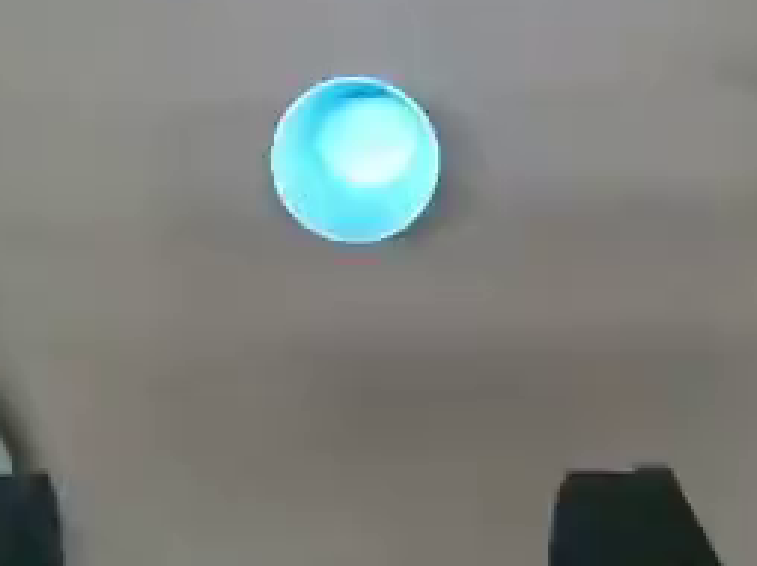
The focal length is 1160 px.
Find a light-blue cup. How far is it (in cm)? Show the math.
Pixel: (359, 150)
Endpoints: (272, 160), (439, 160)
Span in the image = 439 - 272 = 167 px
Actual span ≈ 8.0 cm
Distance from the camera = focal length × actual span / span in the image = 1160 × 8.0 / 167 = 55.6 cm
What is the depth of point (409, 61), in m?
0.602
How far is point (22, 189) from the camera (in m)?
0.622
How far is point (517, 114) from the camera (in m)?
0.603
